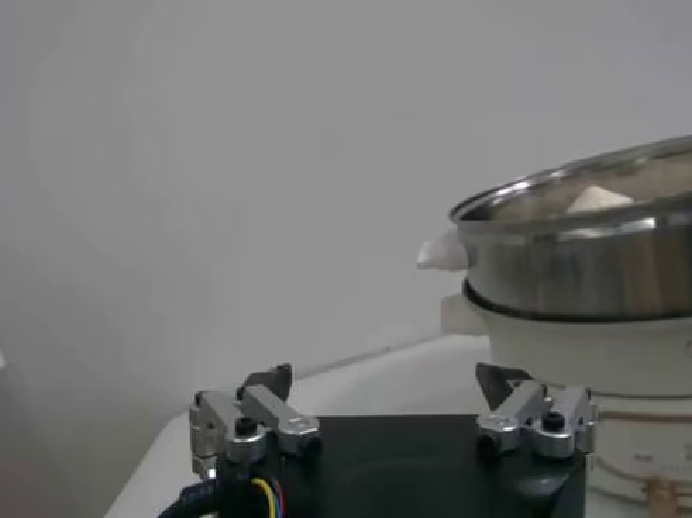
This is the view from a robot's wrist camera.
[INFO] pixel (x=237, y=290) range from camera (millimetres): 701
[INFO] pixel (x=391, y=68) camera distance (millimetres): 647
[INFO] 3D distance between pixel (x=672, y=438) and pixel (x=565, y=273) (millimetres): 122
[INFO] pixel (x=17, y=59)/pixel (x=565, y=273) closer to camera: pixel (x=565, y=273)
